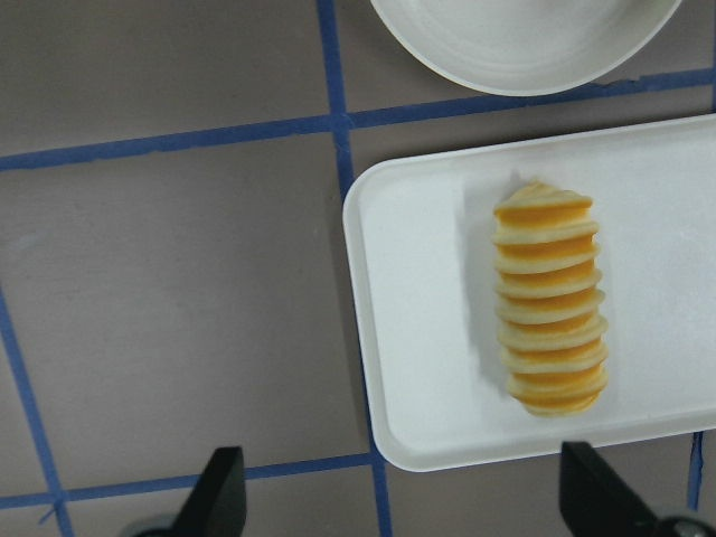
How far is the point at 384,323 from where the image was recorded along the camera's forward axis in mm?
352

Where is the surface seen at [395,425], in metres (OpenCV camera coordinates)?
(0.025, 0.112, 0.372)

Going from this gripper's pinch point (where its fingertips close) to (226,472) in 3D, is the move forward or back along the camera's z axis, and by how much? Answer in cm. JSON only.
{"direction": "back", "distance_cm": 3.2}

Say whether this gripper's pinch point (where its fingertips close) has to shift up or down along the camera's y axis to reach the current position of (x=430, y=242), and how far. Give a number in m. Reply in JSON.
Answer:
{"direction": "up", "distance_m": 0.075}

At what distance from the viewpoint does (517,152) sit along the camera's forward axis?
325mm

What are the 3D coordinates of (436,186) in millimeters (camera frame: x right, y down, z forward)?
(48, -52, 329)

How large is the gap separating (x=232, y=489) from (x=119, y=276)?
247mm

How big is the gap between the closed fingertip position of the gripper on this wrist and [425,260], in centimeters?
19.5

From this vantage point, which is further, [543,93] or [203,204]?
[203,204]

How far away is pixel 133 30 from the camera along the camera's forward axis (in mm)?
301

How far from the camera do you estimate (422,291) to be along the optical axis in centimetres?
34.7

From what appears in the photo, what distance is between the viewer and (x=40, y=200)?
1.065 feet

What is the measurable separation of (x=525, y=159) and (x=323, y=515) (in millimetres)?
294

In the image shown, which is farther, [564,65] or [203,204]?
[203,204]

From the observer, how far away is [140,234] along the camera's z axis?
0.33m

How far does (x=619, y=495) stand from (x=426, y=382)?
25.1 cm

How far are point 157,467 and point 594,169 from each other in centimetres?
36.5

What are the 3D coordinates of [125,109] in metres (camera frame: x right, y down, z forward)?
(-0.141, -0.096, 0.312)

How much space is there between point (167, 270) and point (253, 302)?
5.9 cm

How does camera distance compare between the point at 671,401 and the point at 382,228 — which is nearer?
the point at 382,228

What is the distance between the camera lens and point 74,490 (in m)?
0.38

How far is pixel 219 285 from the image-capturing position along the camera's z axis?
0.34m

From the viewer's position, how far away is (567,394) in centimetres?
31.8

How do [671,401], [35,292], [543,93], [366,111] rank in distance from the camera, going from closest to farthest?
[543,93] < [366,111] < [35,292] < [671,401]

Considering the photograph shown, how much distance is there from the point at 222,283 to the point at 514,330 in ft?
0.62

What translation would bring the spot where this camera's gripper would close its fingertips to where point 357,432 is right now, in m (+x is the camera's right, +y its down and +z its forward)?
(-0.014, 0.061, 0.215)

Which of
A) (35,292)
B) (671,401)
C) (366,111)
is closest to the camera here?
(366,111)
